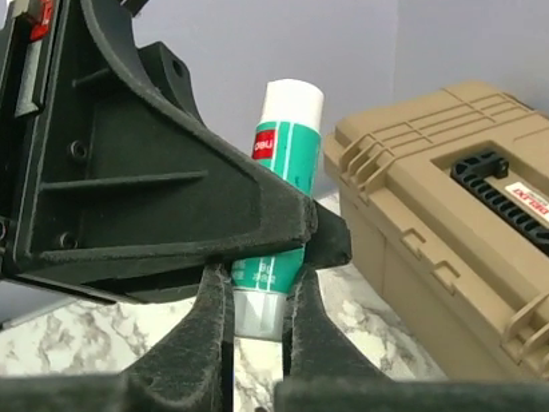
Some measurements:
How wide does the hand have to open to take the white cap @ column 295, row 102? around 0.7 inches
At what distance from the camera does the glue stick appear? around 5.7 inches
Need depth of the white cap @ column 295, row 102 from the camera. around 5.9 inches
